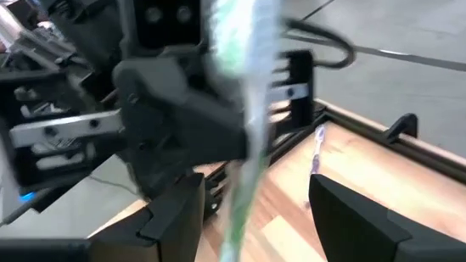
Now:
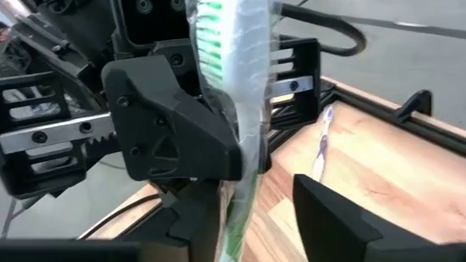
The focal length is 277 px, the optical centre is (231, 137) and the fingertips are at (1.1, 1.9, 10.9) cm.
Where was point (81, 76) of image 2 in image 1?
[84, 85]
